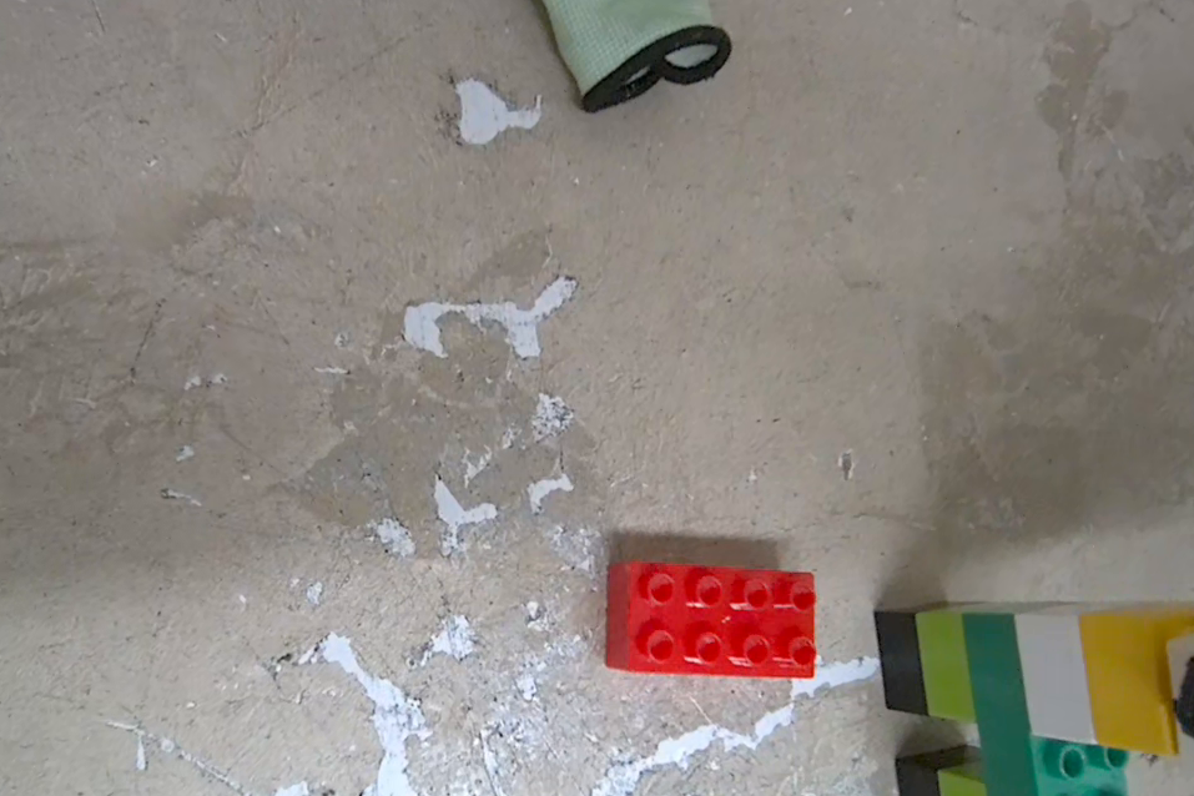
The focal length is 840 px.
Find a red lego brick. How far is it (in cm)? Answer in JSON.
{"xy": [698, 620], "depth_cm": 25.9}
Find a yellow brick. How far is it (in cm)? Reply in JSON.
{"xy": [1129, 635], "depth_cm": 20.9}
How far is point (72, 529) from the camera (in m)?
0.237
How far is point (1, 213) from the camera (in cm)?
24.1
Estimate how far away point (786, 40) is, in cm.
31.1
